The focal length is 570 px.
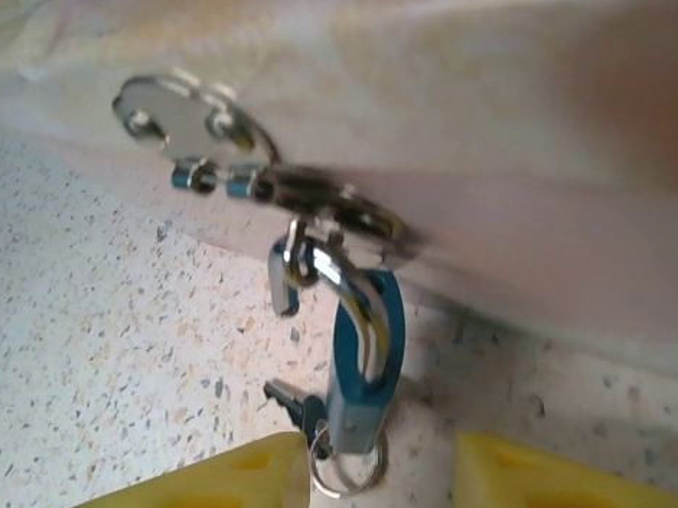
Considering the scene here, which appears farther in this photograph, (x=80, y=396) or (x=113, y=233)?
(x=113, y=233)

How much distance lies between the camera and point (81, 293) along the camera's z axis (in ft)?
0.71

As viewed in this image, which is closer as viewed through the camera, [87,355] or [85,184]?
[87,355]

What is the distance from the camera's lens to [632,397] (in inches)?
3.58

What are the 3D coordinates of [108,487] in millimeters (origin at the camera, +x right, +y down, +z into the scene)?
(-64, 65, 160)

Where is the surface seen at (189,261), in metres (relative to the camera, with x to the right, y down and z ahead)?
(-0.047, 0.002, 0.183)

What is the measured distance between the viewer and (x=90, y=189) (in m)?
0.25

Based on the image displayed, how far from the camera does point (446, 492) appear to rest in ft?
0.34

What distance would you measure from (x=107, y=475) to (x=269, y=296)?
0.07 meters

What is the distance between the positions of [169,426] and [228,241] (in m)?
0.05

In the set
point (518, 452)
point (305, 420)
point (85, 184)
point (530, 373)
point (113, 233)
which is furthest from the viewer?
point (85, 184)

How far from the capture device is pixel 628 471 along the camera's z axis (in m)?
0.09

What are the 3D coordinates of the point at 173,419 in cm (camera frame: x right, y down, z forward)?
(-4.5, 4.5, 15.6)

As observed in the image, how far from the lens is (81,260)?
228 mm

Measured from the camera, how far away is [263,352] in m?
0.15

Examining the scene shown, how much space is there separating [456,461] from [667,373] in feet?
0.12

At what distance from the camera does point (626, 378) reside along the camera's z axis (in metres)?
0.09

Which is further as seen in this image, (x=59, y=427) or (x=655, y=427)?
(x=59, y=427)

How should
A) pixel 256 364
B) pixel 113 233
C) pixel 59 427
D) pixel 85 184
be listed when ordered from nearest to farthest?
pixel 256 364
pixel 59 427
pixel 113 233
pixel 85 184

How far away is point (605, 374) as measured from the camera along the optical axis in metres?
0.10

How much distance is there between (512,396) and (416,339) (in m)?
0.03
